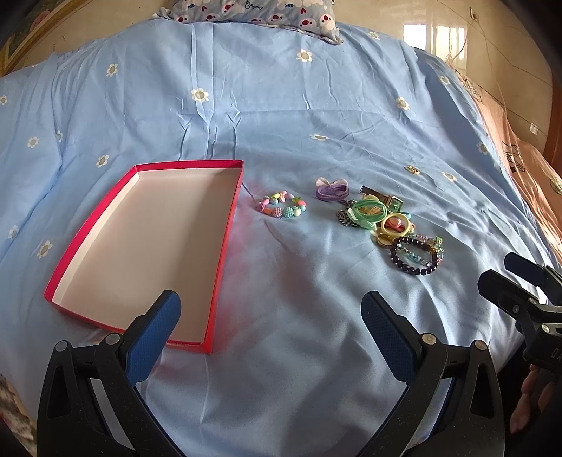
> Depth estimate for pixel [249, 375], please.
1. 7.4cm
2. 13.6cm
2
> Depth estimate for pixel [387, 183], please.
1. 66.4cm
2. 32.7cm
2
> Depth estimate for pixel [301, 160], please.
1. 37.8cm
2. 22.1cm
1
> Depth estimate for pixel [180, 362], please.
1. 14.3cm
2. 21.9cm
1
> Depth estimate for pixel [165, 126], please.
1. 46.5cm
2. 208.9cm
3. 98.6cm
1
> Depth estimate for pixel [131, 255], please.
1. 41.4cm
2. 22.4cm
2
